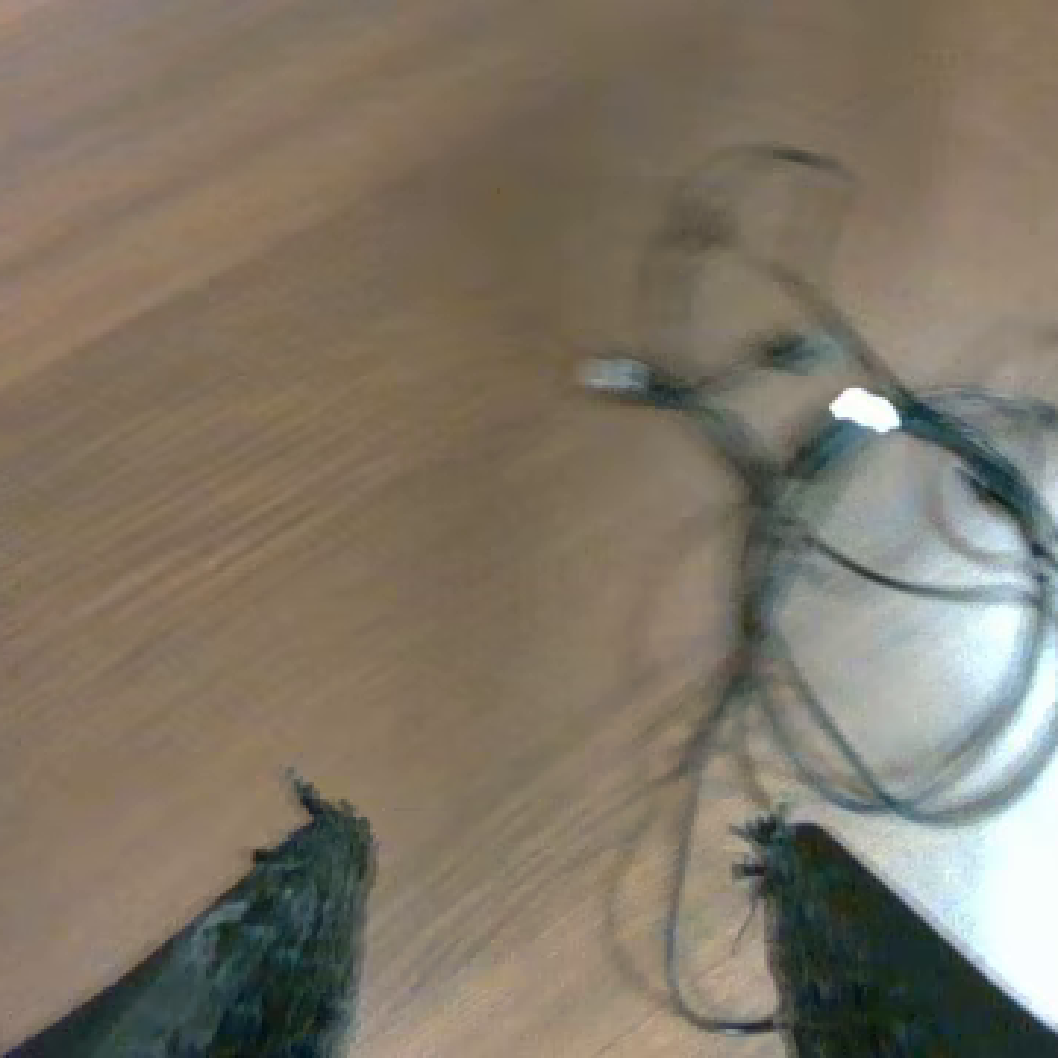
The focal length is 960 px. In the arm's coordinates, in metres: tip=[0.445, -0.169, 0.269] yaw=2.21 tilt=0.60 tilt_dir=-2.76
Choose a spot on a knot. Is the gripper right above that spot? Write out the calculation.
Knot: pixel (765, 553)
Going straight down, the gripper lands at: (456, 701)
Offset right in the picture ≈ 0.126 m
Offset up in the picture ≈ 0.061 m
Picture right, in the arm's axes = (cos(yaw), sin(yaw)) = (cos(2.21), sin(2.21)) = (-0.597, 0.803)
Picture up, in the arm's axes = (-sin(yaw), cos(yaw)) = (-0.803, -0.597)
Move = offset right × picture right + offset up × picture up = 0.126 × (-0.597, 0.803) + 0.061 × (-0.803, -0.597) = (-0.124, 0.065) m
New position = tip + move = (0.445, -0.169) + (-0.124, 0.065) = (0.321, -0.104) m
Distance to move = √((-0.124)² + 0.065²) = 0.140 m
Lined up (within 0.02 m)? 0.140 ≥ 0.02, so no
